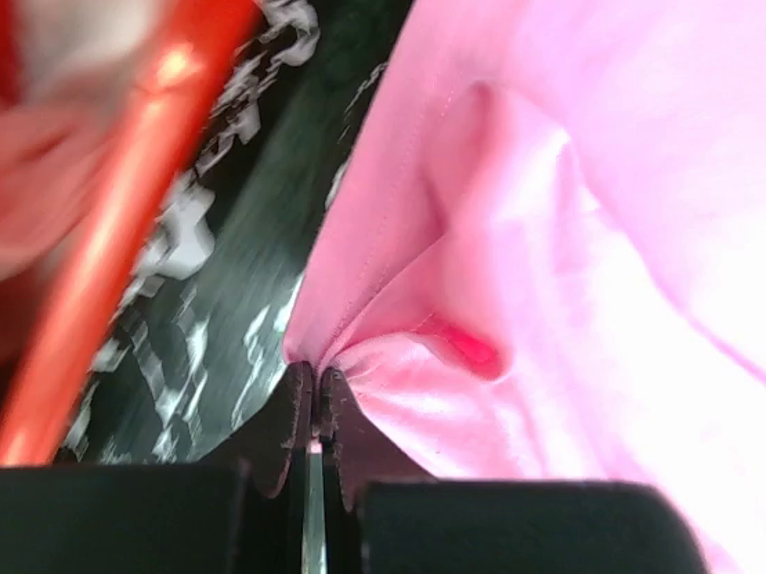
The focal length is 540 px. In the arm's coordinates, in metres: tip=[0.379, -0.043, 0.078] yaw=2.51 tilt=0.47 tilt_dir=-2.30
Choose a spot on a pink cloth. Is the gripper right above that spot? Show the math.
Pink cloth: pixel (534, 292)
Going straight down, the gripper lands at: (313, 315)
Gap right in the image ≈ 0.080 m
Gap up in the image ≈ 0.010 m
Image right, in the arm's axes = (cos(yaw), sin(yaw)) = (cos(2.51), sin(2.51)) = (-0.807, 0.590)
Image up, in the arm's axes = (-sin(yaw), cos(yaw)) = (-0.590, -0.807)
Move = gap right × image right + gap up × image up = 0.080 × (-0.807, 0.590) + 0.010 × (-0.590, -0.807) = (-0.070, 0.039) m
New position = tip + move = (0.379, -0.043) + (-0.070, 0.039) = (0.309, -0.004) m
Length of the move = √((-0.070)² + 0.039²) = 0.080 m
Lined up (within 0.02 m)? 0.080 ≥ 0.02, so no
